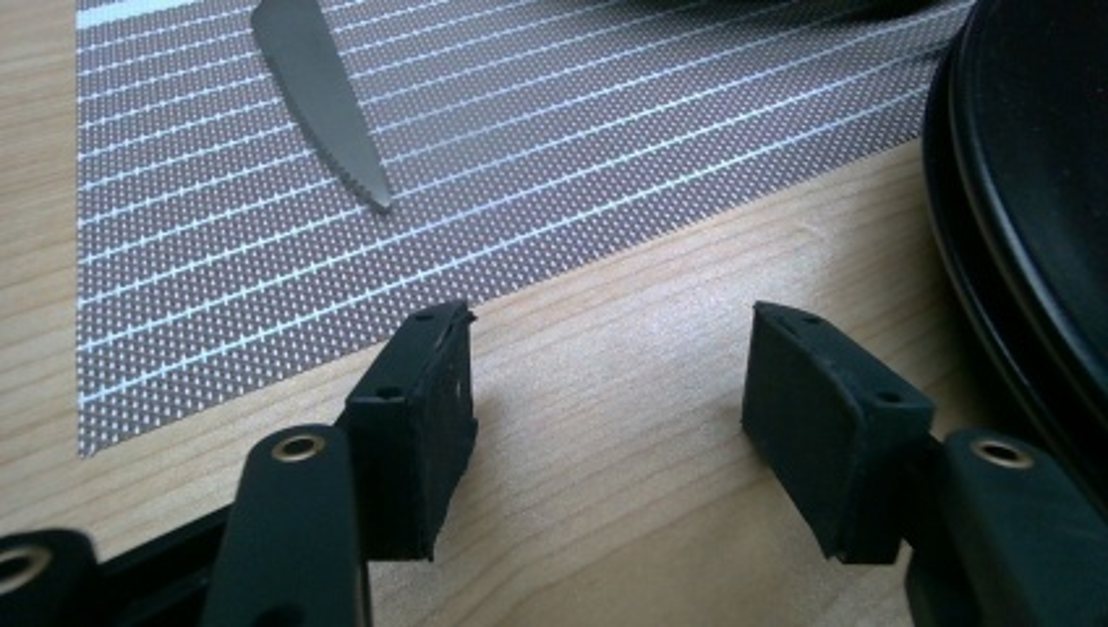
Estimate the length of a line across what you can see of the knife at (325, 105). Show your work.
Real size ≈ 1.7 cm
Edge pixels: (296, 119), (353, 92)
Apparent size = √((353 − 296)² + (119 − 92)²) = 63 px
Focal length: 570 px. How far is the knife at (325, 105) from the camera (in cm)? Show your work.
Distance = focal length × real size / apparent size = 570 × 1.7 / 63 = 15.4 cm
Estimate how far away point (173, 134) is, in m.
0.152
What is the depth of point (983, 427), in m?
0.104
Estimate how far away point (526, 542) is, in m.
0.096
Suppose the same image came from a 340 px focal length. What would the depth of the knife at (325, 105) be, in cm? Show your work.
Distance = focal length × real size / apparent size = 340 × 1.7 / 63 = 9.2 cm
